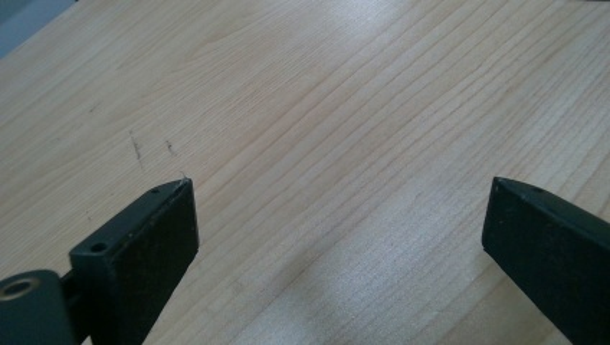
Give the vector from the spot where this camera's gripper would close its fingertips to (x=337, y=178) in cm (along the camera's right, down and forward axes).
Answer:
(0.5, -0.3, 3.0)

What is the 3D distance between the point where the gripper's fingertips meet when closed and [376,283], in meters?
0.040

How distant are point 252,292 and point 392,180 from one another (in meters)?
0.076

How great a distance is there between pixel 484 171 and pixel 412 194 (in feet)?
0.095

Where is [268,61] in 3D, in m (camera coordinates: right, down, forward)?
(-0.022, -0.070, 0.195)

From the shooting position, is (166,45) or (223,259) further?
(166,45)

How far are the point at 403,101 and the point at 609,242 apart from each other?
0.336 feet

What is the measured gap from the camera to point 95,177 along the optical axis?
0.199 m

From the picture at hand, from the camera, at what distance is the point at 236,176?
0.162 metres

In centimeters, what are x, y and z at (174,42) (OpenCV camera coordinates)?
(-10.0, -10.1, 24.1)

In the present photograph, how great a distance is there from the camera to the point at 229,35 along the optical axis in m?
0.221

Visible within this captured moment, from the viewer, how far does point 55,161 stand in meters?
0.222

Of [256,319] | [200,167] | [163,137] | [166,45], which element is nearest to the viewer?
[256,319]

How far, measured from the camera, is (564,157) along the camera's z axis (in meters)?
0.116

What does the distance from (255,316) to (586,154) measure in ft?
0.462

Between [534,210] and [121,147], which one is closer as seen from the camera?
[534,210]

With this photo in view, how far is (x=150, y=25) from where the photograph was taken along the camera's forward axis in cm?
26.7

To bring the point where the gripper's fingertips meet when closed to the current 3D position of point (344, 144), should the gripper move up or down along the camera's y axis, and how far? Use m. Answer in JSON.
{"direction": "up", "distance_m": 0.020}

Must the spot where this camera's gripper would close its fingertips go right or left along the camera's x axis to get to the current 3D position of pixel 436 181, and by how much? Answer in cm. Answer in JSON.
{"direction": "right", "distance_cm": 4.4}

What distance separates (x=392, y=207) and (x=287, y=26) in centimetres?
14.2

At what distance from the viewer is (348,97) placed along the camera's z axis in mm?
162

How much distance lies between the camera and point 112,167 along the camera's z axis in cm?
19.8

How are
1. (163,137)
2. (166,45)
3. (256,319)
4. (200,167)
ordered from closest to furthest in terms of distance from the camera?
(256,319) → (200,167) → (163,137) → (166,45)

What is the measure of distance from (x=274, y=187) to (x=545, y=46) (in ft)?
0.456

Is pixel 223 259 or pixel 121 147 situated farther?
pixel 121 147

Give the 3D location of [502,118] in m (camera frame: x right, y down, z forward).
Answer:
(0.084, -0.022, 0.130)

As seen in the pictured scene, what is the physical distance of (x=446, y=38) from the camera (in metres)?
0.158
